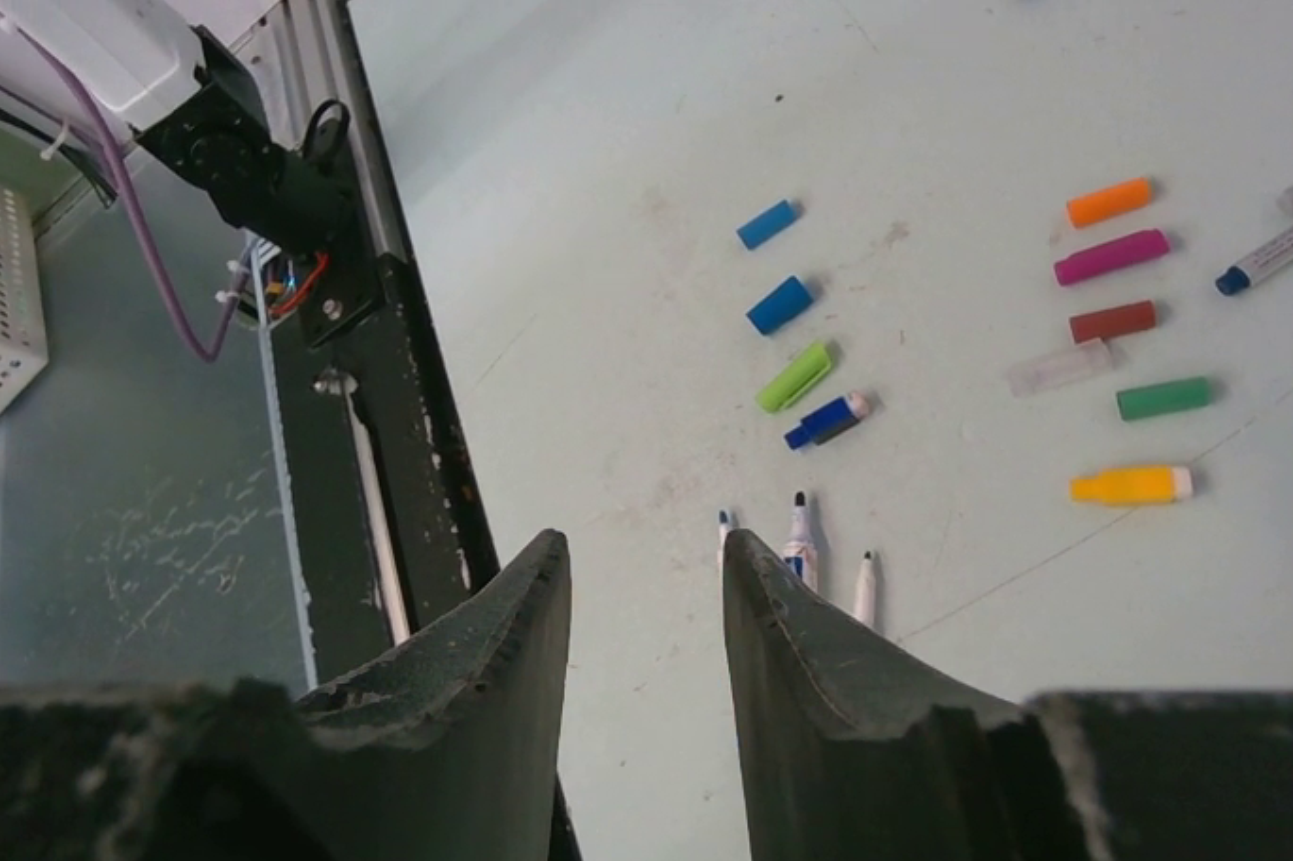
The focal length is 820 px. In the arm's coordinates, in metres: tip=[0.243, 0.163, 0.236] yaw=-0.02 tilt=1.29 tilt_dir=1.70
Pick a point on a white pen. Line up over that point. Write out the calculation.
White pen: at (799, 539)
Going straight down, the gripper lands at: (897, 668)
Offset right in the picture ≈ -0.035 m
Offset up in the picture ≈ 0.058 m
Picture right, in the arm's axes = (cos(yaw), sin(yaw)) = (cos(-0.02), sin(-0.02)) = (1.000, -0.020)
Picture up, in the arm's axes = (-sin(yaw), cos(yaw)) = (0.020, 1.000)
Move = offset right × picture right + offset up × picture up = -0.035 × (1.000, -0.020) + 0.058 × (0.020, 1.000) = (-0.034, 0.059) m
Goal = tip + move = (0.243, 0.163) + (-0.034, 0.059) = (0.209, 0.222) m
Length of the move = √((-0.034)² + 0.059²) = 0.068 m
Already lined up (within 0.02 m)? 0.068 ≥ 0.02, so no
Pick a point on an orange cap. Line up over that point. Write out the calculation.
Orange cap: at (1127, 195)
Going straight down, the gripper lands at: (897, 668)
Offset right in the picture ≈ 0.120 m
Offset up in the picture ≈ 0.187 m
Picture right, in the arm's axes = (cos(yaw), sin(yaw)) = (cos(-0.02), sin(-0.02)) = (1.000, -0.020)
Picture up, in the arm's axes = (-sin(yaw), cos(yaw)) = (0.020, 1.000)
Move = offset right × picture right + offset up × picture up = 0.120 × (1.000, -0.020) + 0.187 × (0.020, 1.000) = (0.124, 0.185) m
Goal = tip + move = (0.243, 0.163) + (0.124, 0.185) = (0.367, 0.348) m
Length of the move = √(0.124² + 0.185²) = 0.223 m
Already lined up (within 0.02 m)? 0.223 ≥ 0.02, so no
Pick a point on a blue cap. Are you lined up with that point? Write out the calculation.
Blue cap: at (789, 299)
Going straight down, the gripper lands at: (897, 668)
Offset right in the picture ≈ -0.030 m
Offset up in the picture ≈ 0.177 m
Picture right, in the arm's axes = (cos(yaw), sin(yaw)) = (cos(-0.02), sin(-0.02)) = (1.000, -0.020)
Picture up, in the arm's axes = (-sin(yaw), cos(yaw)) = (0.020, 1.000)
Move = offset right × picture right + offset up × picture up = -0.030 × (1.000, -0.020) + 0.177 × (0.020, 1.000) = (-0.026, 0.178) m
Goal = tip + move = (0.243, 0.163) + (-0.026, 0.178) = (0.217, 0.341) m
Length of the move = √((-0.026)² + 0.178²) = 0.180 m
Lined up (within 0.02 m)? 0.180 ≥ 0.02, so no
